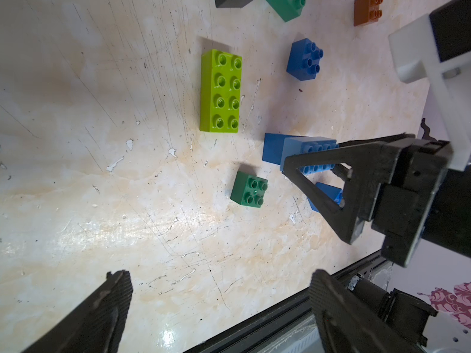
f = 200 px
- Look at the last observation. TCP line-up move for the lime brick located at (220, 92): Right 2 millimeters / up 64 millimeters.
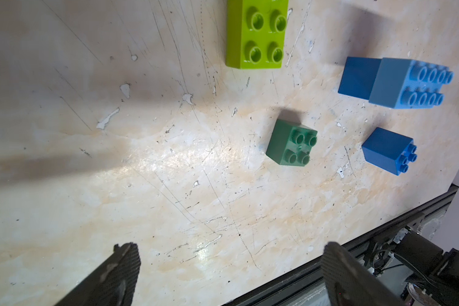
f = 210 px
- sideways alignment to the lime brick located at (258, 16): Right 17 millimeters.
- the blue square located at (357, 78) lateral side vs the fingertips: Right.
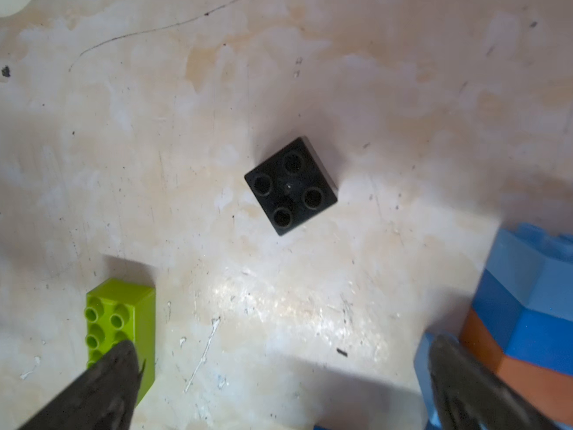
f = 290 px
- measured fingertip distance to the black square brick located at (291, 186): 62 millimeters.
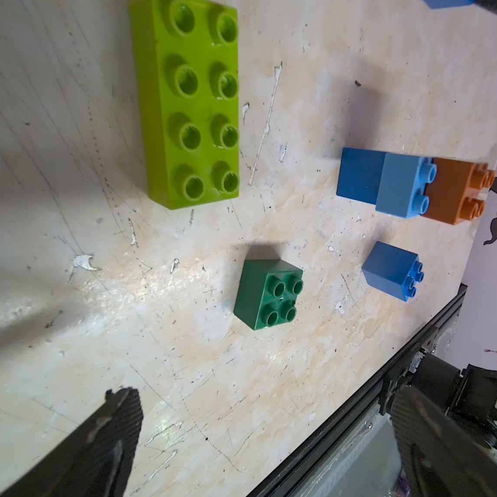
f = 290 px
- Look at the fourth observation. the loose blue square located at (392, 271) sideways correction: Right 114 millimeters.
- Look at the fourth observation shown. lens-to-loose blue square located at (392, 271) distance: 257 millimeters.
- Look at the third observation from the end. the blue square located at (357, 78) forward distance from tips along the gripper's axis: 123 millimeters.
